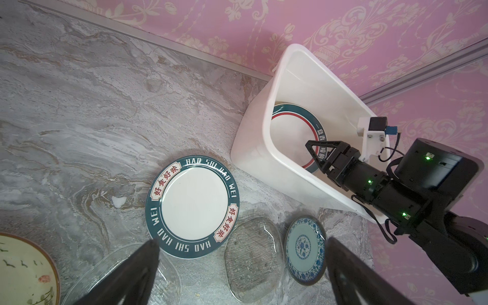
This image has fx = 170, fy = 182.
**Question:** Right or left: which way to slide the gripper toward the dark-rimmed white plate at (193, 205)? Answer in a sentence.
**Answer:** I'd say left.

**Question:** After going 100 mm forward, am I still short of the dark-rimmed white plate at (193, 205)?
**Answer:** Yep

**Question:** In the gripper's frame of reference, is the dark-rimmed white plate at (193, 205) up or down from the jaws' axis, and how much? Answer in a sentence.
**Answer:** It's 162 mm down in the gripper's frame.

